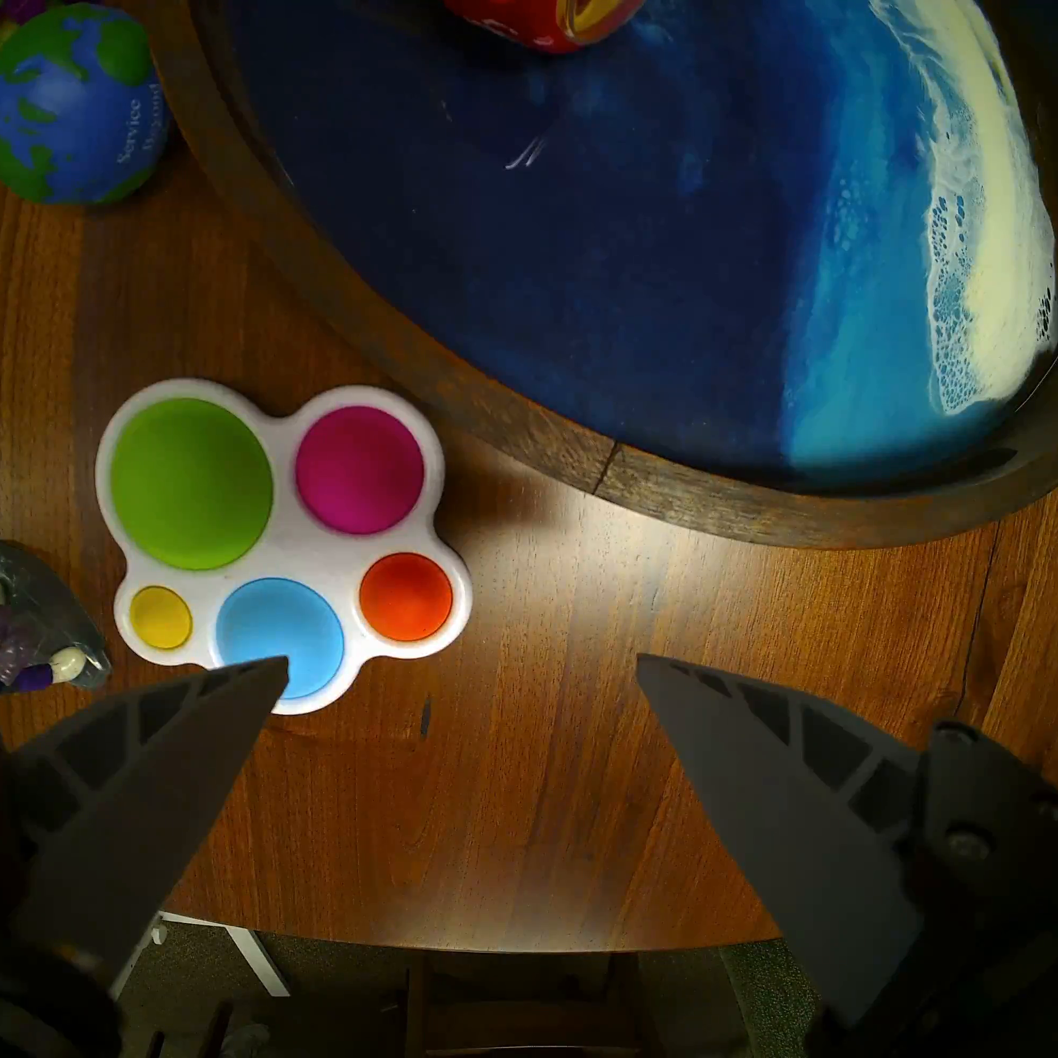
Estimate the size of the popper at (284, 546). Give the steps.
True size ≈ 11.1 cm
Endpoints: (265, 413), (309, 712)
Size in the image = sqrt((309 - 265)^2 + (712 - 413)^2) = 302 px
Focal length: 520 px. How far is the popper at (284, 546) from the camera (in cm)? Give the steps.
Distance from the camera = focal length * true size / size in the image = 520 * 11.1 / 302 = 19.1 cm
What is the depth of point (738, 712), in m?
0.081
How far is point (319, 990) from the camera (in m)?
1.195
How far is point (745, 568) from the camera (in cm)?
18.9
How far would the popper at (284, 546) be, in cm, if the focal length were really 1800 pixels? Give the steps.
Distance from the camera = focal length * true size / size in the image = 1800 * 11.1 / 302 = 66.2 cm
